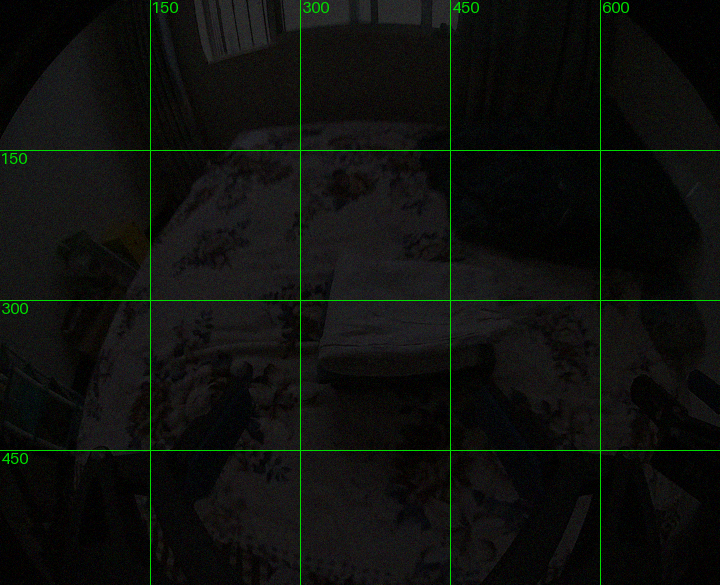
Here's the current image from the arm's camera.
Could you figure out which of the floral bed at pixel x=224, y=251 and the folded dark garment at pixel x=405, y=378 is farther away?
Looks like the floral bed.
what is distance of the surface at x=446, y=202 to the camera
Approximately 731 millimetres.
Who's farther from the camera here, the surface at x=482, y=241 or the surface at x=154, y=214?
The surface at x=154, y=214 is the farther one.
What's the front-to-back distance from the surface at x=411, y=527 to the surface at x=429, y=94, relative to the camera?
Around 761 millimetres deeper.
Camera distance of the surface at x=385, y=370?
Somewhere near 402 millimetres.
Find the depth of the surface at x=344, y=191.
802 millimetres, roughly.
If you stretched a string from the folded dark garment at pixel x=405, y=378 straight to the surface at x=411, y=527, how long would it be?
About 261 millimetres.
